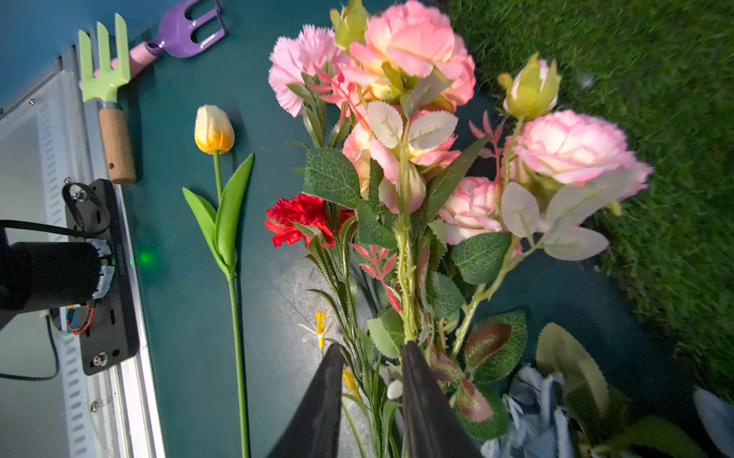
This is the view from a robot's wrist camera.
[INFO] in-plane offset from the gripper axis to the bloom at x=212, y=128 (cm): left by 15.1, up by 5.0
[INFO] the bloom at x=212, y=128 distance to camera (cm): 24.8
